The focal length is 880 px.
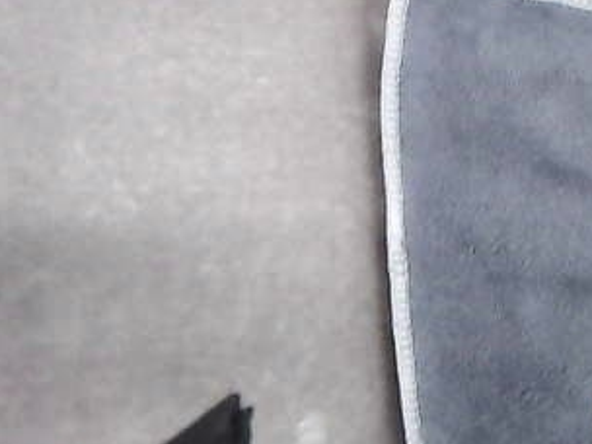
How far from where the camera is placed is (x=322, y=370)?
25.8 centimetres

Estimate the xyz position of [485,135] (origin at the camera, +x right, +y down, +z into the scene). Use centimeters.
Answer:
(6.5, -3.0, 30.0)

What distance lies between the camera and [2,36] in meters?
0.271

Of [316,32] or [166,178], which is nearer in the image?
[166,178]

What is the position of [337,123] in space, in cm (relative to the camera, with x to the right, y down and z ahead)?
(1.4, -3.2, 28.9)

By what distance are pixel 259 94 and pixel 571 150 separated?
11.3 centimetres

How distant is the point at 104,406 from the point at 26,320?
0.100ft

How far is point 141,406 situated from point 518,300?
0.390ft

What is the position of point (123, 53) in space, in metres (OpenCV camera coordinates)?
(-0.052, -0.051, 0.278)

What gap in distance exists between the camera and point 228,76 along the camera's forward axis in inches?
11.21

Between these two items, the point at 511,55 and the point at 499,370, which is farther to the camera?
the point at 511,55

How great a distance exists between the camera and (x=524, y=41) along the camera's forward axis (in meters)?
0.319

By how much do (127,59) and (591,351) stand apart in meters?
0.172

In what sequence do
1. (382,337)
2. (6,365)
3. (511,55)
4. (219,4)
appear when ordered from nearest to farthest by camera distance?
(6,365) < (382,337) < (219,4) < (511,55)

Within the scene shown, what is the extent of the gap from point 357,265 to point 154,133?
0.237ft

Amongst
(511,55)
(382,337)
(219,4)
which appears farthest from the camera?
(511,55)

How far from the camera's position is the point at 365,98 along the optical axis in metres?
0.295

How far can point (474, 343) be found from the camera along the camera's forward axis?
0.268 meters

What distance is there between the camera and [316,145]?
284mm

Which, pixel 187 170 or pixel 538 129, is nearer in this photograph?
pixel 187 170

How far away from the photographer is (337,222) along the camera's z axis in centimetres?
27.6

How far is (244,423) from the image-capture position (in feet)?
0.380

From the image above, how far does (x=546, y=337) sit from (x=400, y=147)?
78 mm
